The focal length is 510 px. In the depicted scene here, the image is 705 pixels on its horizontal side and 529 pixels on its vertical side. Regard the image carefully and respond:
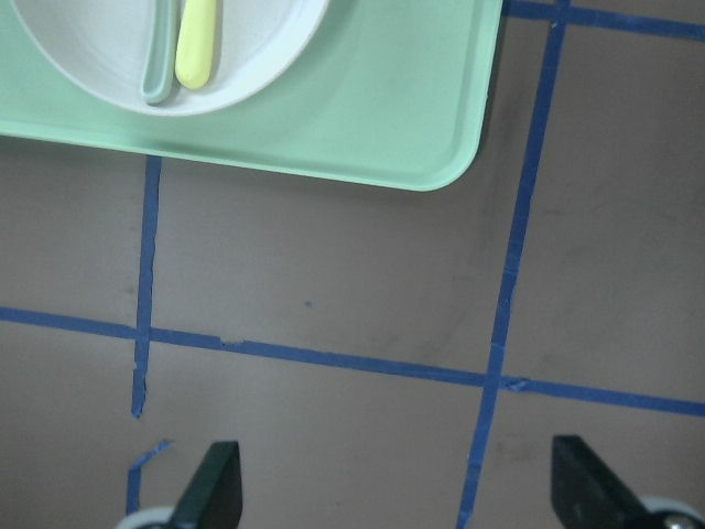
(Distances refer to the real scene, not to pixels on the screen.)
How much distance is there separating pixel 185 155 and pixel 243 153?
36 mm

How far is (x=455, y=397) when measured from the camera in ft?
1.165

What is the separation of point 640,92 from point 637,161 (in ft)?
0.138

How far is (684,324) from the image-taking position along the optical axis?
340 mm

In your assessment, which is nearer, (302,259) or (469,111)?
(469,111)

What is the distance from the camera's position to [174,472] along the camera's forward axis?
1.225ft

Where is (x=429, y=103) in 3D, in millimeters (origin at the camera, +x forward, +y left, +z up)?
(320, -47, 102)

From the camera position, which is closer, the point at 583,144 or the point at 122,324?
the point at 583,144

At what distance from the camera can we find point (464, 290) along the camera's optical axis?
341 millimetres

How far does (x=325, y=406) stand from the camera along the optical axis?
0.360 meters

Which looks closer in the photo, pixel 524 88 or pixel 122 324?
pixel 524 88

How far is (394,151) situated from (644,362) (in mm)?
221

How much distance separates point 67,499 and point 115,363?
11.8cm

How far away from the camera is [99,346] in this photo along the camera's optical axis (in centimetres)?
35.8

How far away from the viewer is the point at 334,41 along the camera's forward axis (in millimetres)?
315

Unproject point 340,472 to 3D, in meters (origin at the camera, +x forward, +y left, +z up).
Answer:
(0.369, 0.009, -0.149)

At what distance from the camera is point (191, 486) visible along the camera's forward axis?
12.1 cm

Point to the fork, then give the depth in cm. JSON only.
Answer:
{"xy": [199, 45], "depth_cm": 30.4}
